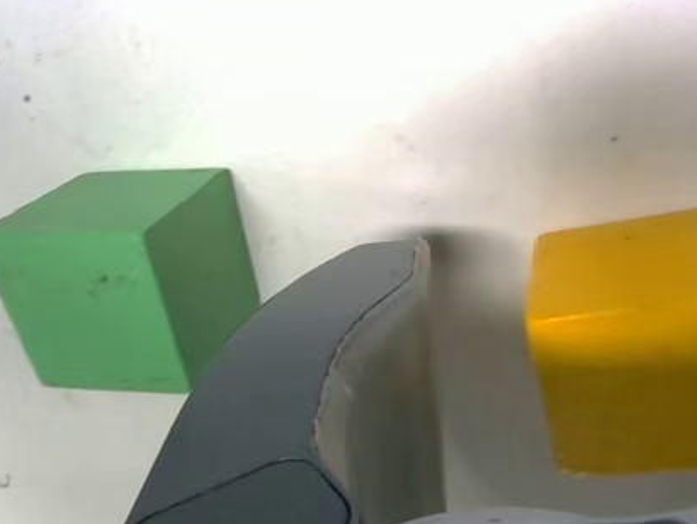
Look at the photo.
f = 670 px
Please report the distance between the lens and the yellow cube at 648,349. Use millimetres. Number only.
113
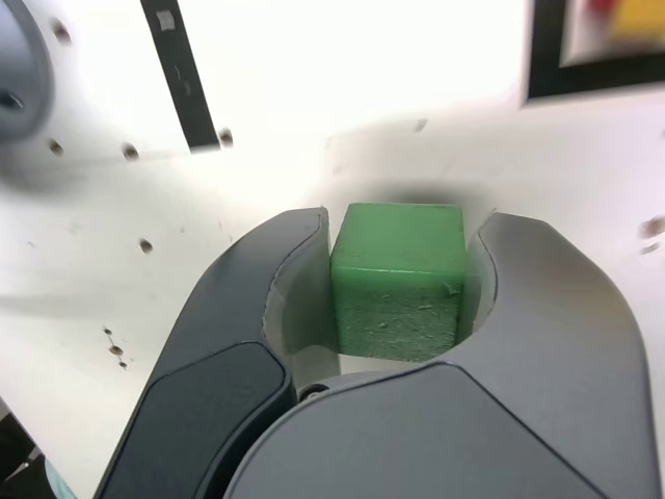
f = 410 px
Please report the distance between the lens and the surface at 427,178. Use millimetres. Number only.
234
